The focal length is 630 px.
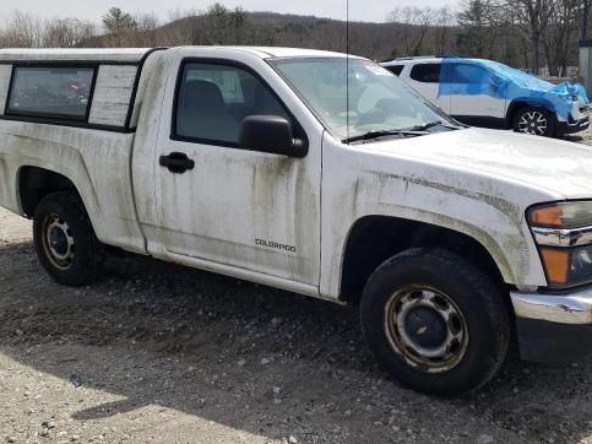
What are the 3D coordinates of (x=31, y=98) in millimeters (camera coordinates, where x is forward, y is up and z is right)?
(5244, 1014, -2169)

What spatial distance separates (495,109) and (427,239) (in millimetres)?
10040

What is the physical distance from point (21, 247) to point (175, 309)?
8.66 ft

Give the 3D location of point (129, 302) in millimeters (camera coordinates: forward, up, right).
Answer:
(4974, -619, -1287)

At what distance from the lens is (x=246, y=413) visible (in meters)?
3.36

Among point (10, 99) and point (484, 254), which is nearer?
point (484, 254)

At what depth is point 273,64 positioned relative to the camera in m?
3.93

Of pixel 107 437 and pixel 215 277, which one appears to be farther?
pixel 215 277

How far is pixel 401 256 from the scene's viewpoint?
334 centimetres

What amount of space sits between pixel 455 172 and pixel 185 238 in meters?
1.96

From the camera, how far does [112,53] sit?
473 cm

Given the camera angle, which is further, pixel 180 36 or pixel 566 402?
pixel 180 36

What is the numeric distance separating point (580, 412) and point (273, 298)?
7.79 ft

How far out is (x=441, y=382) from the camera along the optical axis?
10.8 ft

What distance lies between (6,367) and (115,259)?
80.4 inches

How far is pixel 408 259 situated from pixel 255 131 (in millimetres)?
1085

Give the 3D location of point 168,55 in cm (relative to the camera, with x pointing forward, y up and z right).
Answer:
(439, 116, -89)

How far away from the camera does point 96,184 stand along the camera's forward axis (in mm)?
4699

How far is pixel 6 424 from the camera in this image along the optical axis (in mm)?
3372

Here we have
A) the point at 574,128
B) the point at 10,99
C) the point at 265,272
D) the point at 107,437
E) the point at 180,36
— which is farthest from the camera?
the point at 180,36

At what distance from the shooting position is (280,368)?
3.84m

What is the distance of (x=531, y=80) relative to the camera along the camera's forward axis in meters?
13.1

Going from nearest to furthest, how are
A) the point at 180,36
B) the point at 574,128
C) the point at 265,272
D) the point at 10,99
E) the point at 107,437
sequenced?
the point at 107,437
the point at 265,272
the point at 10,99
the point at 574,128
the point at 180,36
